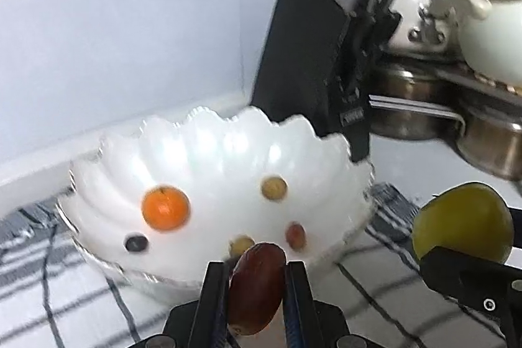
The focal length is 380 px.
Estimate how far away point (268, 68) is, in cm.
47.3
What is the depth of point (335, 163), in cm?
38.7
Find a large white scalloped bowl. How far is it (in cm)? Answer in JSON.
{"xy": [215, 158], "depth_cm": 45.1}
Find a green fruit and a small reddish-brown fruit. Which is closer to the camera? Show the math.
Green fruit: pixel (468, 220), depth: about 13.6 cm
Small reddish-brown fruit: pixel (257, 284), depth: about 11.3 cm
Depths: 11.3 < 13.6
Answer: small reddish-brown fruit
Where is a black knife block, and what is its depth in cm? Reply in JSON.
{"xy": [312, 74], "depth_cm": 41.5}
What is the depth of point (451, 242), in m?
0.138
